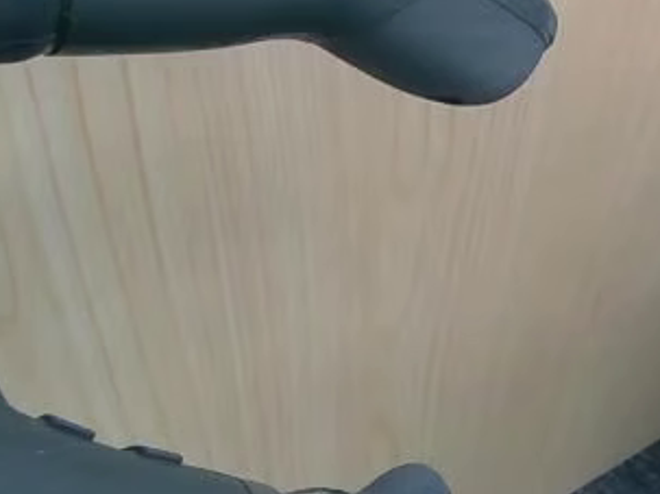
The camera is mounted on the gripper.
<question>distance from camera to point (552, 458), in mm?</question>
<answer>759 mm</answer>
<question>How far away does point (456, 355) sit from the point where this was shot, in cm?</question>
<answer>54.4 cm</answer>
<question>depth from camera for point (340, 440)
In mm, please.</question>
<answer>531 mm</answer>
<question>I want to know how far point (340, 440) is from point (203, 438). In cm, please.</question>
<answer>10.1 cm</answer>
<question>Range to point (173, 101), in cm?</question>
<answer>31.8 cm</answer>
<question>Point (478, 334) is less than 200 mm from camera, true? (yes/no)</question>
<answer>no</answer>
